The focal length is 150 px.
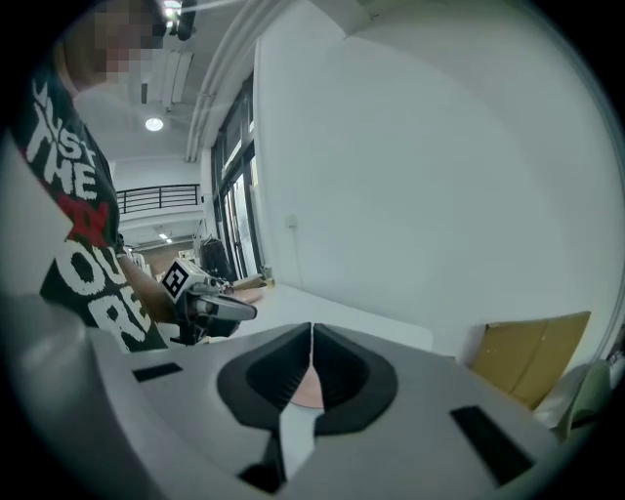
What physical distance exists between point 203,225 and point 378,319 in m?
5.512

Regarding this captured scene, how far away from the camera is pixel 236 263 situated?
315.0cm

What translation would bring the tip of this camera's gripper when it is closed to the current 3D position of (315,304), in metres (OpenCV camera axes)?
(0.018, 0.232, 0.640)

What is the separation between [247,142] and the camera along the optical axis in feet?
5.809

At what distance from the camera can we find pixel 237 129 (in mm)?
2419

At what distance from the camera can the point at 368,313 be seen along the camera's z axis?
56.8cm

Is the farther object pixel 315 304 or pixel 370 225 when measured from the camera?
pixel 315 304

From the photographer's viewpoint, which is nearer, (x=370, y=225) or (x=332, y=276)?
(x=370, y=225)

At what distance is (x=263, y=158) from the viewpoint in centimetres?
115.0

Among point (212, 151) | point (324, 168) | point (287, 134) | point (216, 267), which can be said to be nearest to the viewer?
point (324, 168)

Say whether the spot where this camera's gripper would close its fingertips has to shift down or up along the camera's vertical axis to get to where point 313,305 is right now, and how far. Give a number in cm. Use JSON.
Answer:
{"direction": "down", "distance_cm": 23.3}

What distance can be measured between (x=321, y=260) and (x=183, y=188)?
585.7cm

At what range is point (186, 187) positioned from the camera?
3912mm

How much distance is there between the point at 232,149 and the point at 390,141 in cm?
353.5

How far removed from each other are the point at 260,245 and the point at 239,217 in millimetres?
872

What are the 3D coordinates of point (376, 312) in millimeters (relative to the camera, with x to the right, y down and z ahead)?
(318, 314, 681)

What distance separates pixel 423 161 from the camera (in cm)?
43.8

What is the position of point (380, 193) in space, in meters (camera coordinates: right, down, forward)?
(0.290, -0.245, 0.585)

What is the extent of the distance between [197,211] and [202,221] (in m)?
0.407

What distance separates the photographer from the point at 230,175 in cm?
242.8

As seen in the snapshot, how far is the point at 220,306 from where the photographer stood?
0.223 meters

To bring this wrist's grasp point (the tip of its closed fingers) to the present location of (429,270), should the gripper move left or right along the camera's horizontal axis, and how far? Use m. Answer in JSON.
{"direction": "right", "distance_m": 0.468}

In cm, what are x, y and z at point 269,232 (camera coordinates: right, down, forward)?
(-38.1, -14.7, 121.9)

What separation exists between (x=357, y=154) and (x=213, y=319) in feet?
2.638

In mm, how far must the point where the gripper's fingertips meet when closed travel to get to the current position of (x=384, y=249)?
606

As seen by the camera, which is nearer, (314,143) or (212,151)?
(314,143)

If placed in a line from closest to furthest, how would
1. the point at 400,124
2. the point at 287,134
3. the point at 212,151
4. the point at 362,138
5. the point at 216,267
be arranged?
the point at 400,124
the point at 362,138
the point at 287,134
the point at 216,267
the point at 212,151
